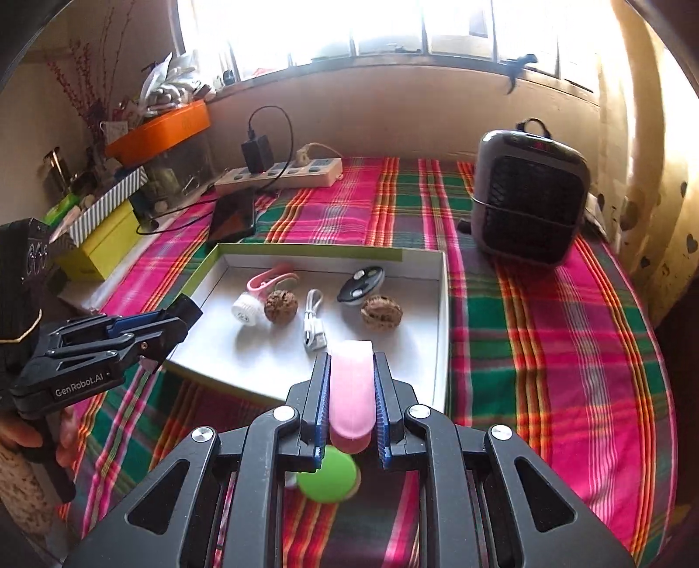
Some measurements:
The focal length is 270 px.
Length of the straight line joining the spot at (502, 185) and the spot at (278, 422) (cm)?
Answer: 24.2
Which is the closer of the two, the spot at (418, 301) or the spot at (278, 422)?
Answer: spot at (278, 422)
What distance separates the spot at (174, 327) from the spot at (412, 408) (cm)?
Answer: 16.6
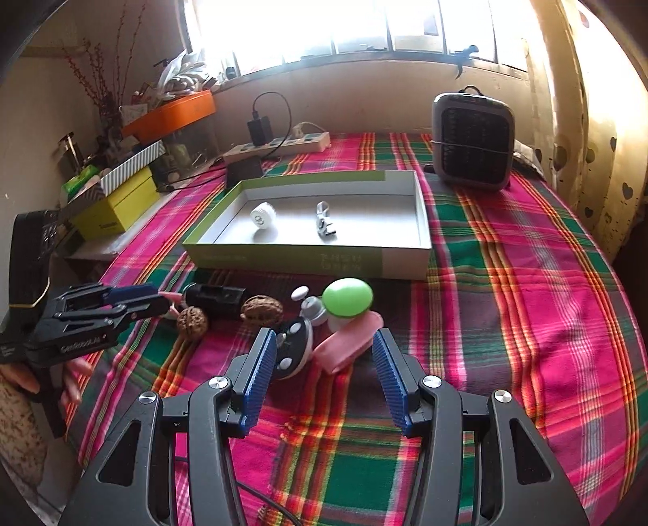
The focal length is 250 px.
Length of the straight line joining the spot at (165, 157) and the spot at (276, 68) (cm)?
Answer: 38.4
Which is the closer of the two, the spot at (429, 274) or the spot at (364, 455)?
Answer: spot at (364, 455)
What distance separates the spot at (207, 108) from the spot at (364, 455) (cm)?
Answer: 76.5
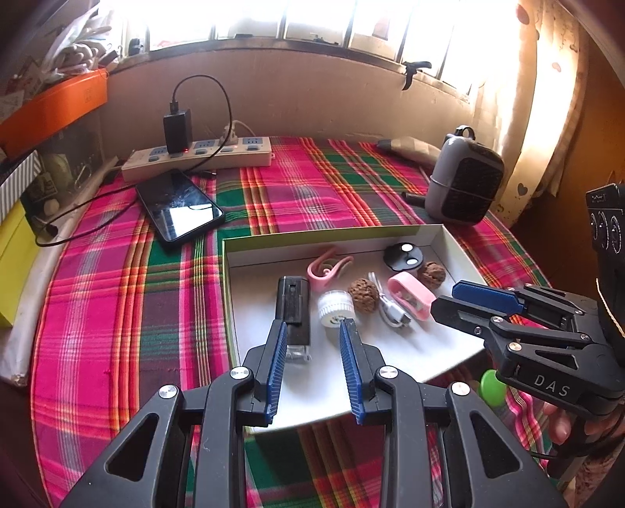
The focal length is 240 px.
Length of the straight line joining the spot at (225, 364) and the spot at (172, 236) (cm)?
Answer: 14.1
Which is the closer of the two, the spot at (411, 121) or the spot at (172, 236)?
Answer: spot at (172, 236)
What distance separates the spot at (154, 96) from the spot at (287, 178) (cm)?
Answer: 34.5
